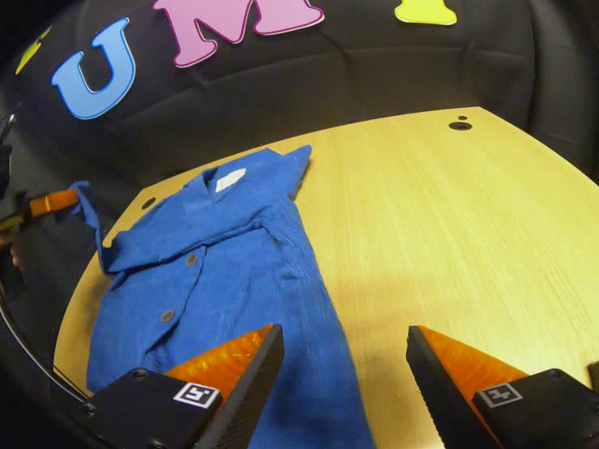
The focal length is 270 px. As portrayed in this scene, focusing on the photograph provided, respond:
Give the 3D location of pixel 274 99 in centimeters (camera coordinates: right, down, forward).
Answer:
(-7.0, -34.5, 56.5)

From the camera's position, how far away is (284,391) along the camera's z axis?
17.4cm

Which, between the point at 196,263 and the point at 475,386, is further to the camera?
the point at 196,263

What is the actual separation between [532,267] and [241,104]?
671 mm

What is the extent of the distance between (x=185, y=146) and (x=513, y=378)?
808 millimetres

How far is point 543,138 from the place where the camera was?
0.442 metres

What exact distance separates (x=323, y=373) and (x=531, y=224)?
293 millimetres

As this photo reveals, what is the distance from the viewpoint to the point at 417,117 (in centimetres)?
54.8

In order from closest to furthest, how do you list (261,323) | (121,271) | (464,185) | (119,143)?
1. (261,323)
2. (464,185)
3. (121,271)
4. (119,143)

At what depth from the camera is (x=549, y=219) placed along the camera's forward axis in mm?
207

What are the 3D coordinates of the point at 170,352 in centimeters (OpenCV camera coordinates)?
(-15.4, 16.2, 23.8)

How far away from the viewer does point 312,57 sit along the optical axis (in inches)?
18.58

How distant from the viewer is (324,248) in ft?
1.009

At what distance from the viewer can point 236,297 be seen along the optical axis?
10.93 inches

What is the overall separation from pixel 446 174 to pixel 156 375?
0.415 meters

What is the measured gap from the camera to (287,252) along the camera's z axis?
27.8cm

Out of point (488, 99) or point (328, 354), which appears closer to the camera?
point (328, 354)

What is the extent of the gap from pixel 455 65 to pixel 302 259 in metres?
0.638

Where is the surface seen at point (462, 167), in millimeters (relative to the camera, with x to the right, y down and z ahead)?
(253, -105, 342)

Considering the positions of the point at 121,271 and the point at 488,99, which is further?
the point at 488,99

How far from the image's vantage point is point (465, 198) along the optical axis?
0.289 meters

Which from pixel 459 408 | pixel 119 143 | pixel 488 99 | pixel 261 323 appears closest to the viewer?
pixel 459 408

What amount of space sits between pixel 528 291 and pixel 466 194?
0.176 metres
